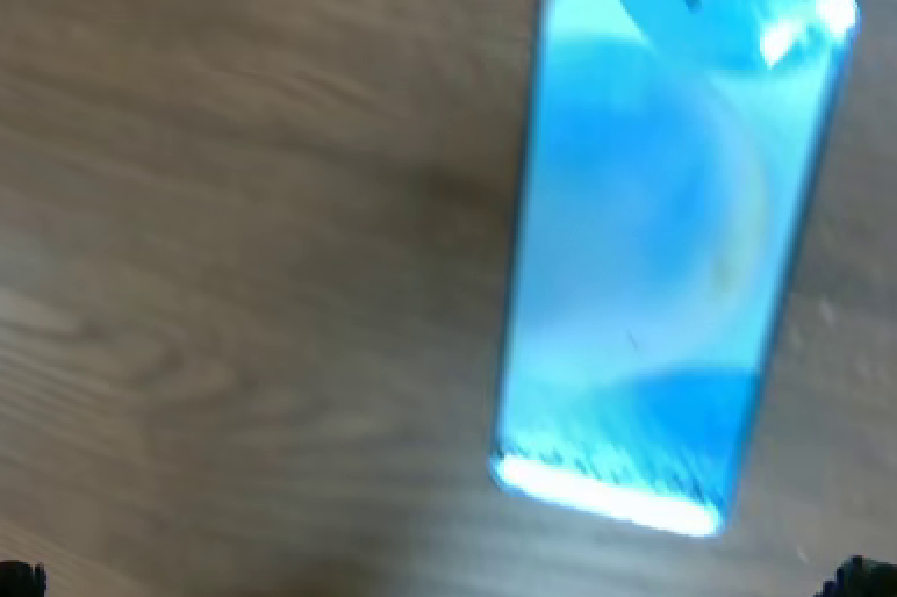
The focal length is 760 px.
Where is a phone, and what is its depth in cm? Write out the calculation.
Location: (672, 247)
Edge pixels: (518, 197), (790, 260)
Apparent size = sqrt((790 - 518)**2 + (260 - 197)**2) = 279 px
Physical size ~ 7.7 cm
Distance = focal length * physical size / apparent size = 760 * 7.7 / 279 = 21.0 cm
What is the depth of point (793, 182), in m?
0.199
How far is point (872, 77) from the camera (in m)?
0.190
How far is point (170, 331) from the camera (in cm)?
28.8
